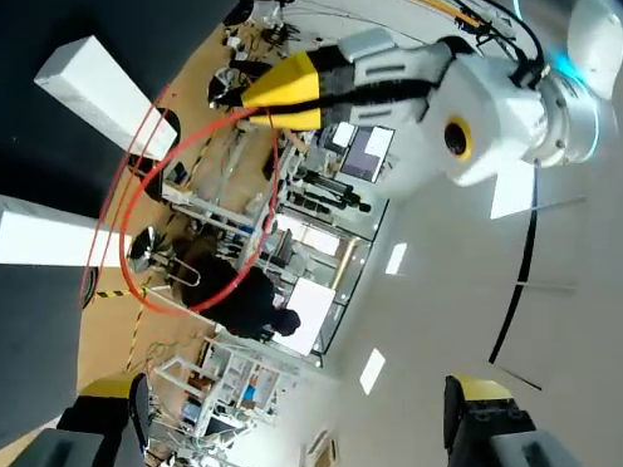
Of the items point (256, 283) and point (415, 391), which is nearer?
point (256, 283)

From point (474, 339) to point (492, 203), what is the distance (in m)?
1.376

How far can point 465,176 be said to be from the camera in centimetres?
15.0

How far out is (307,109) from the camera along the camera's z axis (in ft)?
0.517

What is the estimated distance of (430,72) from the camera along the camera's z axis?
0.135 meters

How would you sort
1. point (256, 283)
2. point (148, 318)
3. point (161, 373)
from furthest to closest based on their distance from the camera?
point (161, 373) > point (148, 318) > point (256, 283)

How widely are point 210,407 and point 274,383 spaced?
1.749 m

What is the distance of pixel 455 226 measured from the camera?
296.3 cm

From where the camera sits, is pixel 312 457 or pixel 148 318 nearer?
pixel 148 318

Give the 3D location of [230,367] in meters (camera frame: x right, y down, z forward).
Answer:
(-1.412, 2.318, 4.049)

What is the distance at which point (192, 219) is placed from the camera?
2340 millimetres

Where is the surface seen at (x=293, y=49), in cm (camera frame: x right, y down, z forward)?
(-17.5, -217.9, 256.3)

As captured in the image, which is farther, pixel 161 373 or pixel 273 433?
pixel 273 433

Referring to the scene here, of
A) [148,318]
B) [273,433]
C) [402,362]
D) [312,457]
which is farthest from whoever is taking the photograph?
[273,433]

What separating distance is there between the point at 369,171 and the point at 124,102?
89.34 inches

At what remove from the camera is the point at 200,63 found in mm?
1424

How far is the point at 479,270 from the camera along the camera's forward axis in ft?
6.948

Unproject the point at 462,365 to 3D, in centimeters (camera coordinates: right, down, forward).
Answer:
(125.8, 102.8, 170.0)

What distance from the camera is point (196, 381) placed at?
370.8 centimetres

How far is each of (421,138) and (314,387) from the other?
4.542 m

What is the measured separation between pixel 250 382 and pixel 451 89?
4.910m

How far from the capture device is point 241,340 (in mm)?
4557

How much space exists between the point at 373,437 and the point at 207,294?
2459mm
